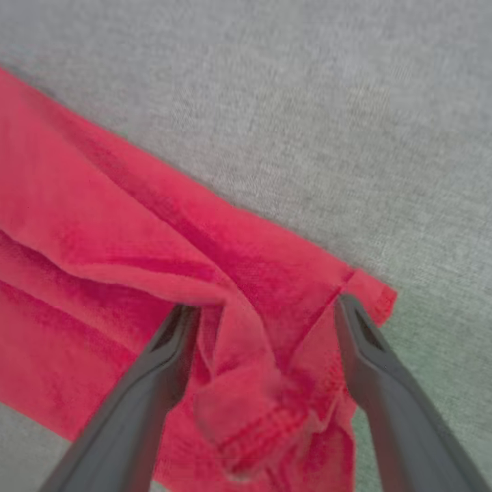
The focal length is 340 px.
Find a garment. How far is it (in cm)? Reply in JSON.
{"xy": [20, 240], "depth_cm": 13.2}
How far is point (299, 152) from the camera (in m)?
0.146
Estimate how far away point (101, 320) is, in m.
0.133
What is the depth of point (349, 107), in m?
0.148
